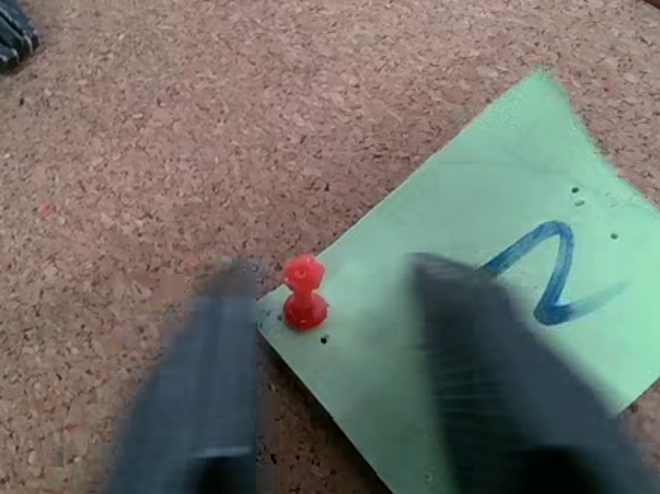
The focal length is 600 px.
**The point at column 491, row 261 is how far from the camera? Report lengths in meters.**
0.109

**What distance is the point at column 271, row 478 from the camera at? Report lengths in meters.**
0.090

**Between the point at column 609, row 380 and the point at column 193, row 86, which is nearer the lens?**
point at column 609, row 380

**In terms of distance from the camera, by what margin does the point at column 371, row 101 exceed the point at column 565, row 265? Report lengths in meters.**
0.024

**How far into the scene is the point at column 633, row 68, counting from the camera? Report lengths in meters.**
0.136

